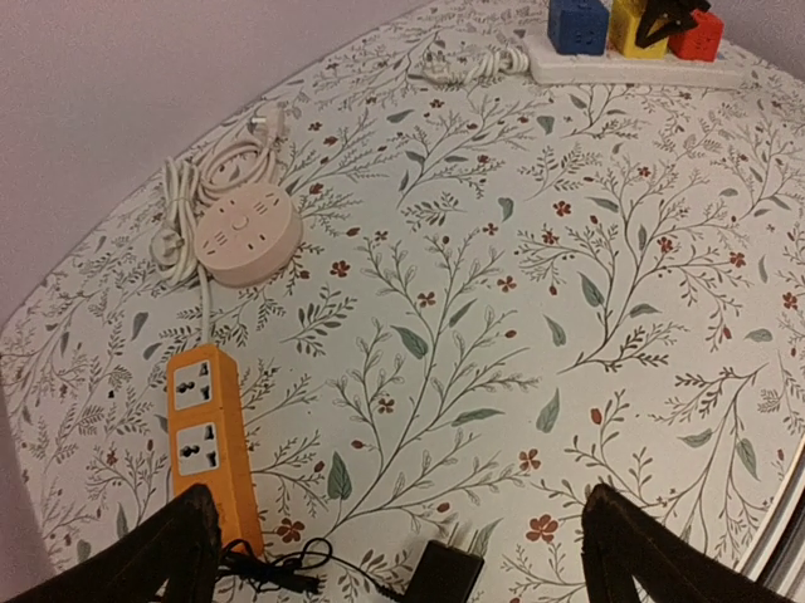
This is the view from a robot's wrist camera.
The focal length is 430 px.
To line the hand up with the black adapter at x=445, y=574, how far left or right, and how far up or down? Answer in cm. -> right 2.6, down 14.3
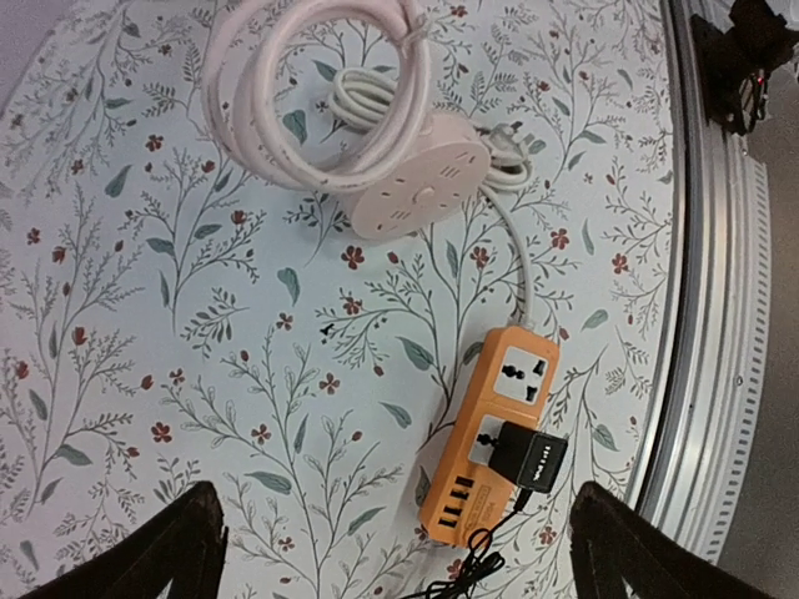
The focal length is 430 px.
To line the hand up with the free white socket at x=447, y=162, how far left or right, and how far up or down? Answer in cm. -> right 2.6, up 5.9
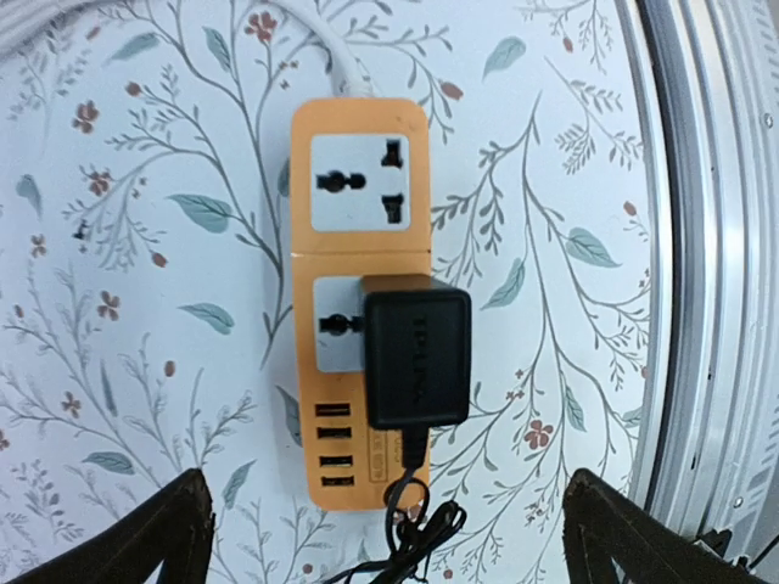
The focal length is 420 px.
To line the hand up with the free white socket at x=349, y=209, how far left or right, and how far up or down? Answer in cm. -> left 1.3, up 5.2
